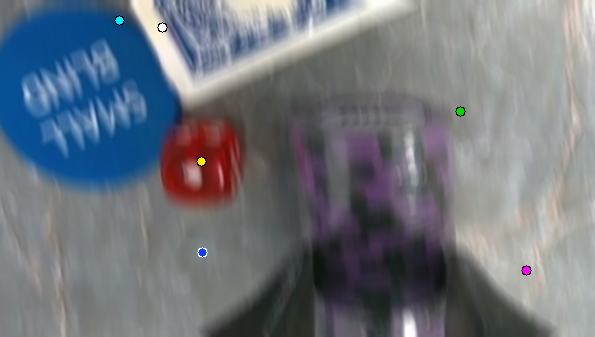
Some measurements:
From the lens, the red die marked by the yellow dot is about 6.2 inches away.
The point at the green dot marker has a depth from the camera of 6.5 inches.
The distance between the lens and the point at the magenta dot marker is 7.0 inches.
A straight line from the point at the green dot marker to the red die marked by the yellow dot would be 2.8 inches long.
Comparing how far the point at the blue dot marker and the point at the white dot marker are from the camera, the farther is the point at the blue dot marker.
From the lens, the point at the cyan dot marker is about 6.4 inches away.
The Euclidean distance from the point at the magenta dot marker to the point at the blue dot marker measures 3.9 inches.
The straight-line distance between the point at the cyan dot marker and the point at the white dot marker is 0.8 inches.
